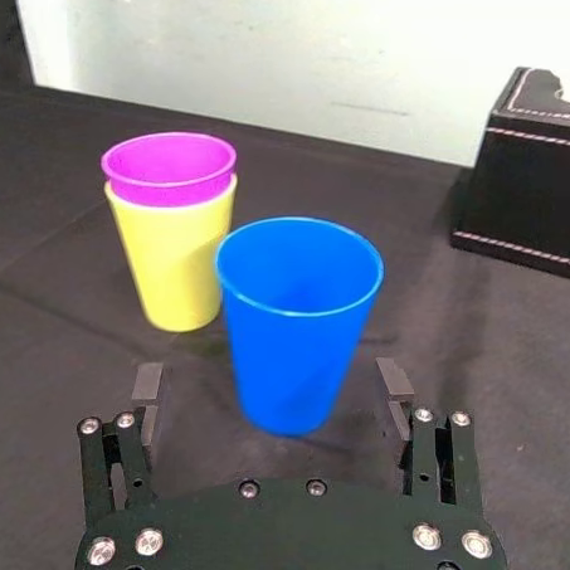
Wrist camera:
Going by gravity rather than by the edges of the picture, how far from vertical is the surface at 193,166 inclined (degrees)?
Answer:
10
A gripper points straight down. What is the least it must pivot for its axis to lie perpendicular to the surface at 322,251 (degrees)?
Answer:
83
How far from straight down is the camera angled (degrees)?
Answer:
53
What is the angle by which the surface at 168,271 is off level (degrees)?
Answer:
82
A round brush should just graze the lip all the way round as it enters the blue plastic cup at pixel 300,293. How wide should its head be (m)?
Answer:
0.060
